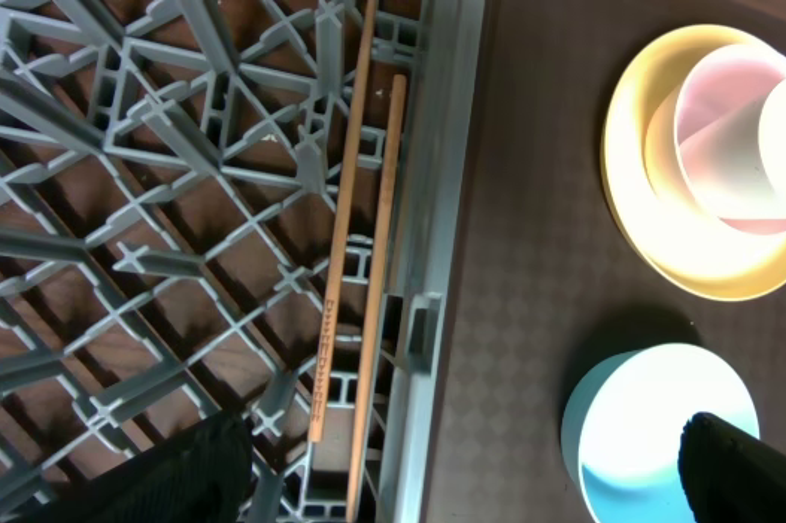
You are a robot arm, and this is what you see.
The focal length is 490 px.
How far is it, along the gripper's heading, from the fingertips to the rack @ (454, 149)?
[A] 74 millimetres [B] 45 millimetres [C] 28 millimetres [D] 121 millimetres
[D]
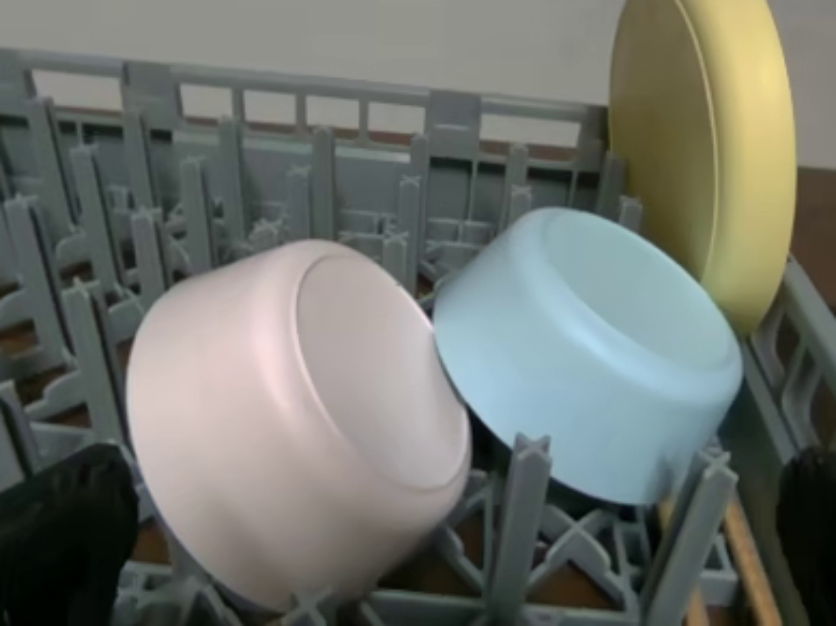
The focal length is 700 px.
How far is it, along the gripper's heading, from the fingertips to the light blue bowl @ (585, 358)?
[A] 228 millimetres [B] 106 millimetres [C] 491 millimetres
[B]
